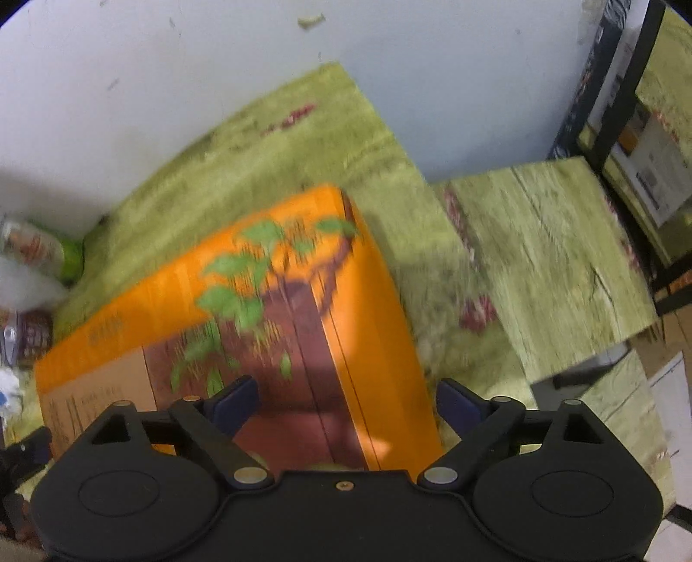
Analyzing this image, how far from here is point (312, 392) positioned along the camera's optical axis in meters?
0.15

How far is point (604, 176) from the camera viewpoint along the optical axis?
48.1 centimetres

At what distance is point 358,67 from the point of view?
331 millimetres

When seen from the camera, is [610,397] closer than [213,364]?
No

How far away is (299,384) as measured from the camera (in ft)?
0.49

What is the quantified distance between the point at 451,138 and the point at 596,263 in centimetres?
34.9

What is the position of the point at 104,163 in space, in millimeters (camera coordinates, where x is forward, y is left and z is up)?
(308, 319, 184)

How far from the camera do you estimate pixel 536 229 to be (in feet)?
1.64

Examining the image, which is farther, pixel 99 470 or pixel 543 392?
pixel 543 392

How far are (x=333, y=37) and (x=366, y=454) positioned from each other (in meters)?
0.40

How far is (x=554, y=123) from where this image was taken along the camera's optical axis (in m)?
0.52

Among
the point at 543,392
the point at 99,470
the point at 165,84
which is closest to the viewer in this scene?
the point at 99,470

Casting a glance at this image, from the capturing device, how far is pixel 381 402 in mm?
143

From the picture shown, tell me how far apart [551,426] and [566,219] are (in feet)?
1.90

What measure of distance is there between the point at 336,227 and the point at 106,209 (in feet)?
1.42

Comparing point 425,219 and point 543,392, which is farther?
point 543,392

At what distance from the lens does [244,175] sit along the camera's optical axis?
0.30m

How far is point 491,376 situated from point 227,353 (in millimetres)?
164

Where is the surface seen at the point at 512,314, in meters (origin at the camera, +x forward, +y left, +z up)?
(0.484, -0.272, -0.019)

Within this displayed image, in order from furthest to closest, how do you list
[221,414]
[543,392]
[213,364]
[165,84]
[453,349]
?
[543,392] > [165,84] > [453,349] > [213,364] > [221,414]

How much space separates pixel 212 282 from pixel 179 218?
0.20 meters

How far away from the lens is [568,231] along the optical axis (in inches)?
18.92

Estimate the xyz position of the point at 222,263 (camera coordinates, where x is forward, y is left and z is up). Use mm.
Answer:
(173, 70, 22)
